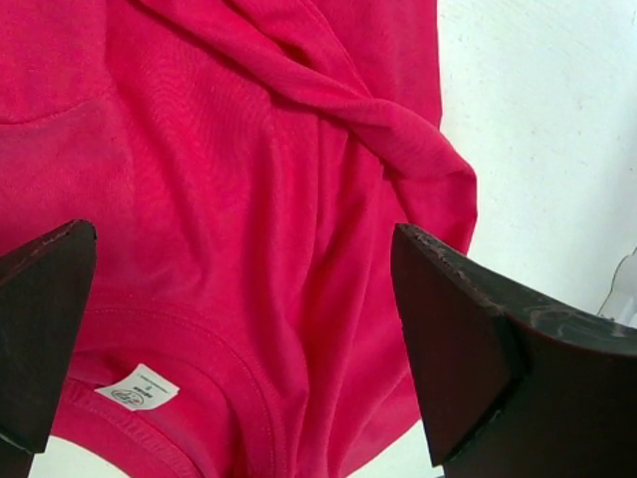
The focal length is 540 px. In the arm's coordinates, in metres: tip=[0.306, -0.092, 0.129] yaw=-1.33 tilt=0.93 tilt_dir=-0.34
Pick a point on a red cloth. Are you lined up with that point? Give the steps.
Red cloth: at (167, 41)
Going straight down, the gripper lands at: (109, 184)
Error right in the picture ≈ 0.028 m
Error up in the picture ≈ 0.061 m
Picture right, in the arm's axes = (cos(yaw), sin(yaw)) = (cos(-1.33), sin(-1.33)) = (0.238, -0.971)
Picture up, in the arm's axes = (-sin(yaw), cos(yaw)) = (0.971, 0.238)
Move = error right * picture right + error up * picture up = 0.028 * (0.238, -0.971) + 0.061 * (0.971, 0.238) = (0.066, -0.013) m
New position = tip + move = (0.306, -0.092) + (0.066, -0.013) = (0.372, -0.105) m
Distance to move = sqrt(0.066^2 + (-0.013)^2) = 0.067 m
Lined up (within 0.02 m)? 0.067 >= 0.02, so no
